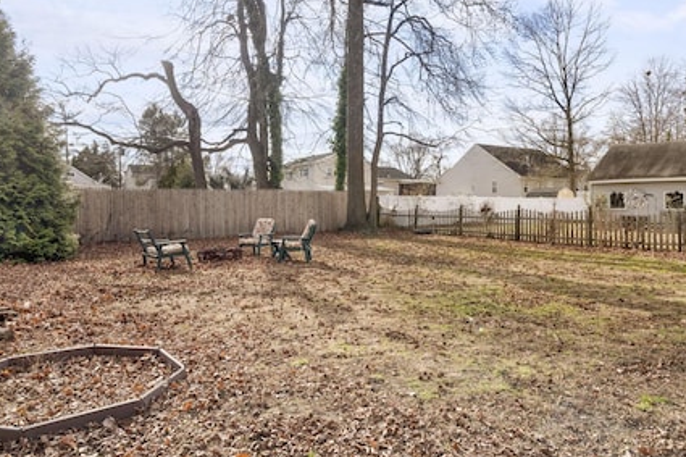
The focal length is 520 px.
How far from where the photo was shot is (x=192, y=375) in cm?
466

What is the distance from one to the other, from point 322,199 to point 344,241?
4.33 meters

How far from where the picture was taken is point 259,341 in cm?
578

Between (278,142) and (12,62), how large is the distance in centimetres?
1145

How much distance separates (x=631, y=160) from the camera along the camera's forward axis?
84.2 ft

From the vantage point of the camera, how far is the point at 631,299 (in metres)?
7.88

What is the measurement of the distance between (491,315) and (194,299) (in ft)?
14.4

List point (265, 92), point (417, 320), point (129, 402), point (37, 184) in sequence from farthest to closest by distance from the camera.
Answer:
point (265, 92) → point (37, 184) → point (417, 320) → point (129, 402)

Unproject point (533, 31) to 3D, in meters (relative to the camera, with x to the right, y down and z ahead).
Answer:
(8.82, -9.14, 23.50)

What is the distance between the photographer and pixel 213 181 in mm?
31415

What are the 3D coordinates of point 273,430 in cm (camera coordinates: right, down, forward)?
(-47, 135, 355)

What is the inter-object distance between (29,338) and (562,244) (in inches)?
580

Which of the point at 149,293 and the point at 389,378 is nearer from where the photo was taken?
the point at 389,378

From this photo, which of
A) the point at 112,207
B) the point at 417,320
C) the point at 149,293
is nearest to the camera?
the point at 417,320

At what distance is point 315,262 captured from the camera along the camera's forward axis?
12.3 meters

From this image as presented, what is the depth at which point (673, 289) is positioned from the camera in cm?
859

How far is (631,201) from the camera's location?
2513 cm

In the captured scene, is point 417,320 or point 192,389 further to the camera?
point 417,320

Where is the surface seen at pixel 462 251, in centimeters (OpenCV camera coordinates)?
(345, 64, 1499)

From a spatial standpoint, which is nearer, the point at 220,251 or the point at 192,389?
the point at 192,389

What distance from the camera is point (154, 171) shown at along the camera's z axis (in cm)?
4179

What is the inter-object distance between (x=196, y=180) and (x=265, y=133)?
135 inches

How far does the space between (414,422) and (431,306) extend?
4023 millimetres
